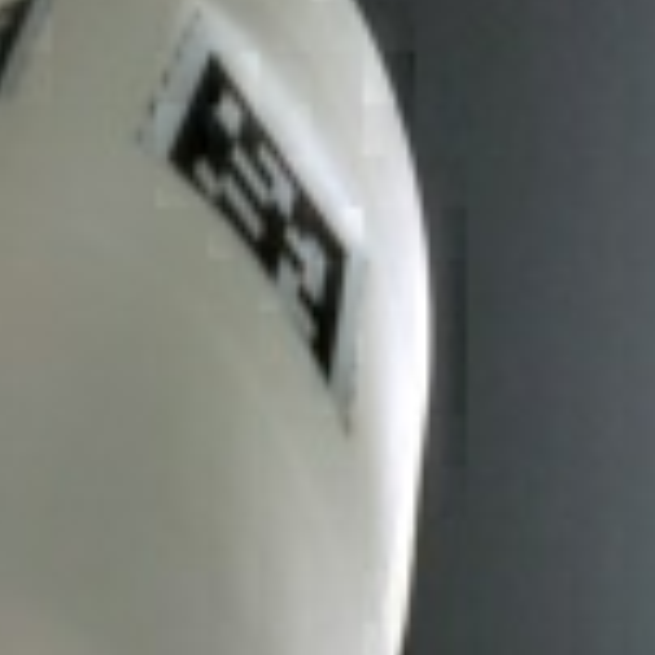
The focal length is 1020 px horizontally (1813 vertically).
Report the depth value at pixel (606, 171). (Unit: centimetres)
Answer:
approx. 15.7 cm
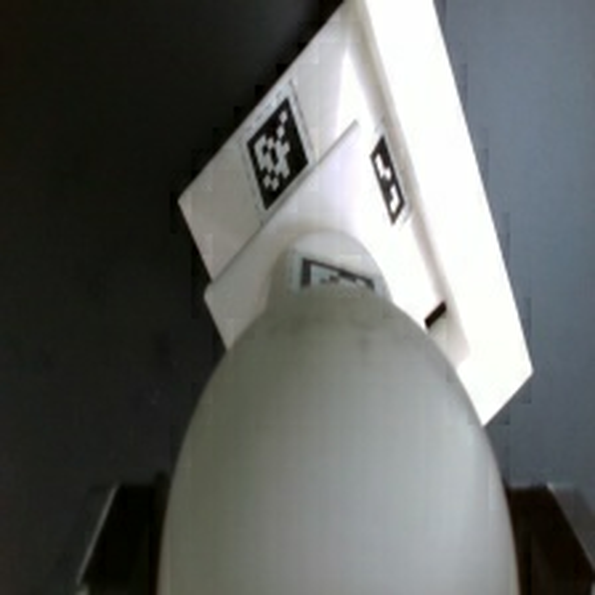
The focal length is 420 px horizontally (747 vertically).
Report the depth value at pixel (556, 513). (Unit: centimetres)
Answer:
approx. 8.2 cm
